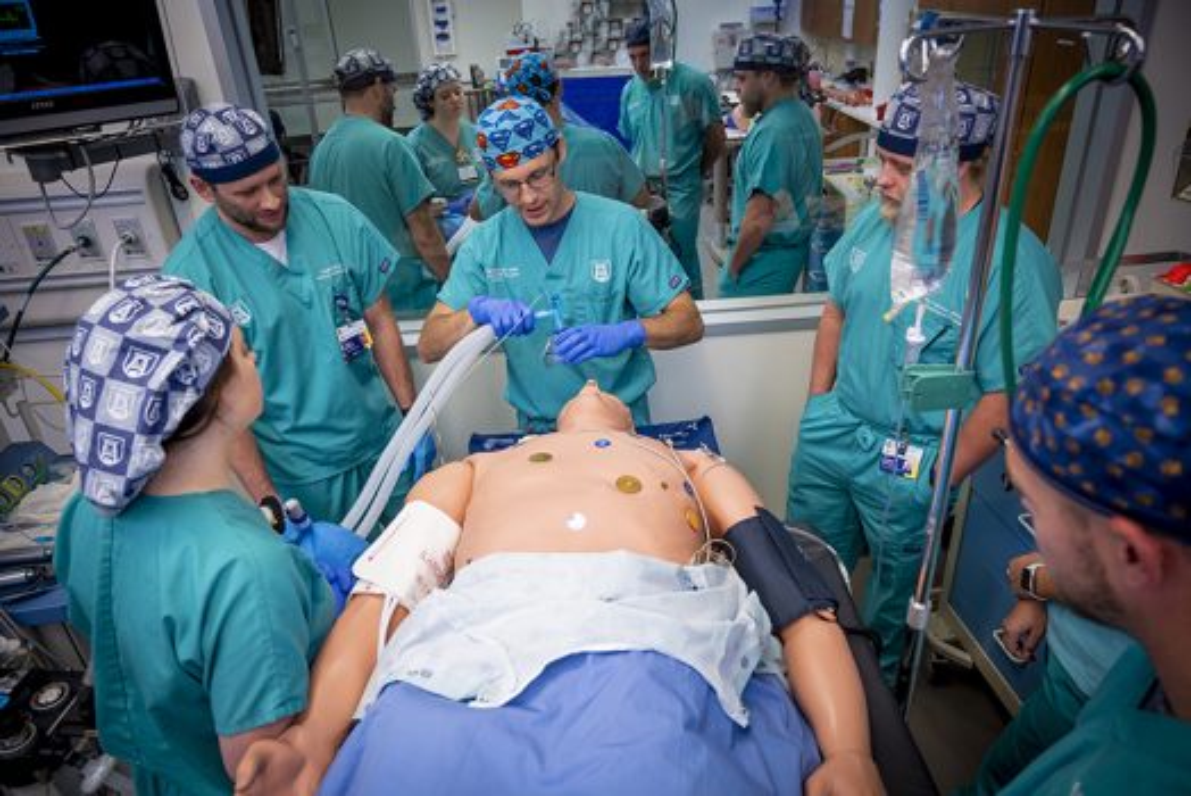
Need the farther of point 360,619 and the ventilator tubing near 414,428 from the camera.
The ventilator tubing near 414,428
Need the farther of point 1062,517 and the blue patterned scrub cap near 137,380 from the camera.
The blue patterned scrub cap near 137,380
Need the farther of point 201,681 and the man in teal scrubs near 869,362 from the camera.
The man in teal scrubs near 869,362
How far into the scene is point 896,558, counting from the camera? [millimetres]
1958 mm
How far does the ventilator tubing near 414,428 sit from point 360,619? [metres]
0.523 m
